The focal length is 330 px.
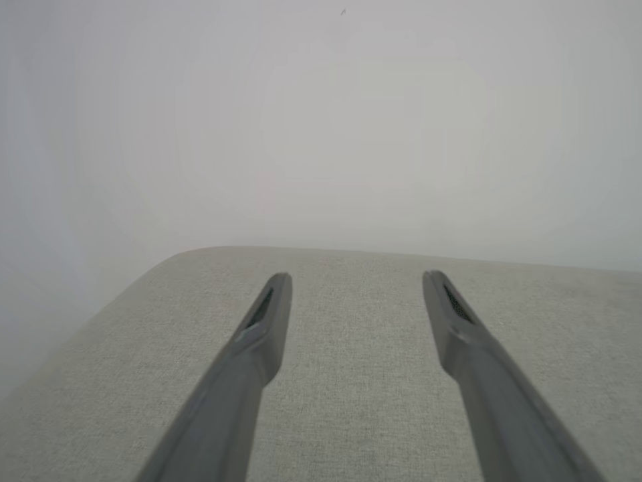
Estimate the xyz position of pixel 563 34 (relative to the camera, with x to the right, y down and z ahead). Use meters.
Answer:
(0.387, -0.333, 0.464)

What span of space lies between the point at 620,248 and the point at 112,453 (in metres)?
0.853

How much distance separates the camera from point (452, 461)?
0.695ft

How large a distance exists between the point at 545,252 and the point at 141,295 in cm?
71.2

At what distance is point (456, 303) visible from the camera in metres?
0.084

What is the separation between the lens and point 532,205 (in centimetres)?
59.1

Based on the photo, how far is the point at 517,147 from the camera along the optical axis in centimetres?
54.9

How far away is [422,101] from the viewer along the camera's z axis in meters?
0.533

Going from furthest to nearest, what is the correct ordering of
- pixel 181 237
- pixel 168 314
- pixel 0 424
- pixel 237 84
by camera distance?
1. pixel 181 237
2. pixel 237 84
3. pixel 168 314
4. pixel 0 424

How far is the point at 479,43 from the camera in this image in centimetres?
48.6

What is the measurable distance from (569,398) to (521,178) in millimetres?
447

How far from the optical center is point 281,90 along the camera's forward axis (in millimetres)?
554

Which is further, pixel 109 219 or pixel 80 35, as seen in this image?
pixel 109 219

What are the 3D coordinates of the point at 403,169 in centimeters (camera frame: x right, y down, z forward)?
(15.2, -13.2, 59.1)

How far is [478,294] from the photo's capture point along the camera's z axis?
377 millimetres

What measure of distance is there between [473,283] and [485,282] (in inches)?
0.75

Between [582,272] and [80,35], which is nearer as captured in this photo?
[582,272]

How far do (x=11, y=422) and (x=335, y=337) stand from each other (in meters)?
0.264

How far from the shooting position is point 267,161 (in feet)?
2.028

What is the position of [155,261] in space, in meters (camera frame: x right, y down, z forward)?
(-0.359, 0.044, 0.760)

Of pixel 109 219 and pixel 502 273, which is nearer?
pixel 502 273

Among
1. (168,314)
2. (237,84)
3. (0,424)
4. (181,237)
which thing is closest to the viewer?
(0,424)

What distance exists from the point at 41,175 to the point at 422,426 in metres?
0.816
